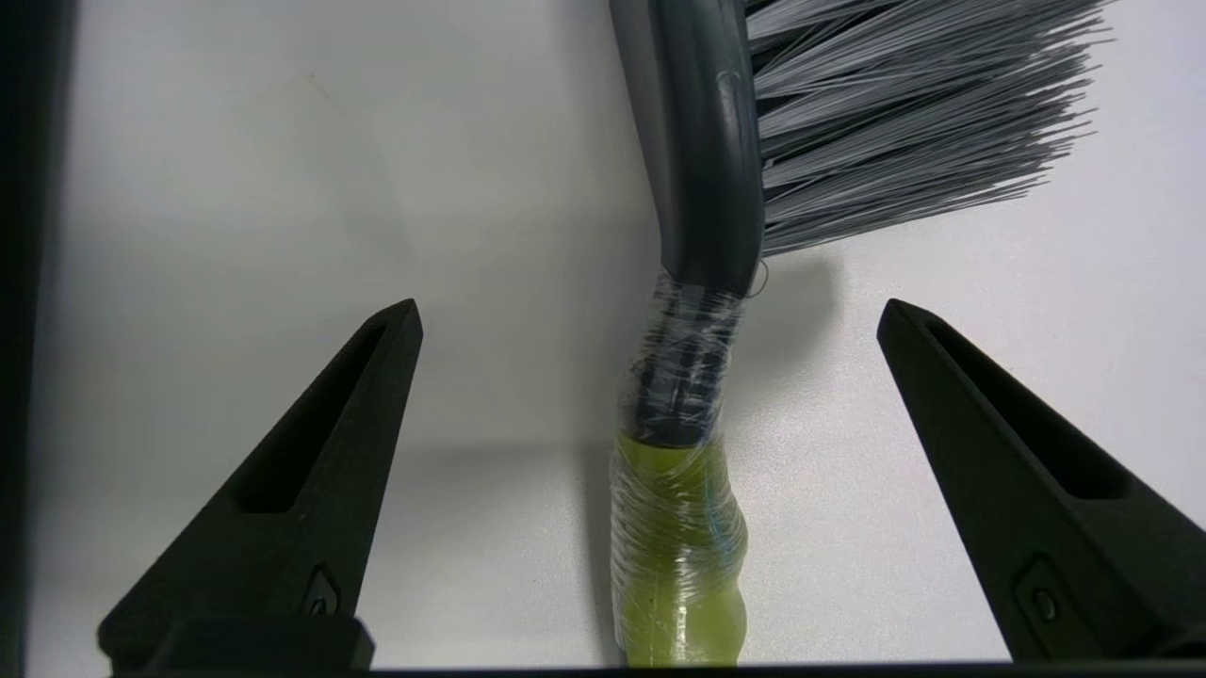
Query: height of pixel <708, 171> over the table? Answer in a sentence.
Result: Its height is 1.6 inches.
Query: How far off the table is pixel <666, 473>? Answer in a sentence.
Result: It's 1.2 inches up.
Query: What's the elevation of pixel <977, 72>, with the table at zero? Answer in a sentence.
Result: It's 1.4 inches up.
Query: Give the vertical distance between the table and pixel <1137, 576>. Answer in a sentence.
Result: It's 3.3 inches up.
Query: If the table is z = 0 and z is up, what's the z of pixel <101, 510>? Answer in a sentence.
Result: It's 0.0 inches up.
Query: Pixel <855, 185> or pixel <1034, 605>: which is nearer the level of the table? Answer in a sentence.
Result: It's pixel <855, 185>.
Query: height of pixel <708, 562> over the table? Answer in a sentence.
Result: Its height is 1.1 inches.
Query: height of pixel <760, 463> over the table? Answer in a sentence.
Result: Its height is 0.0 inches.
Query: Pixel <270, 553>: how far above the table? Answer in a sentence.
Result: Its height is 2.9 inches.
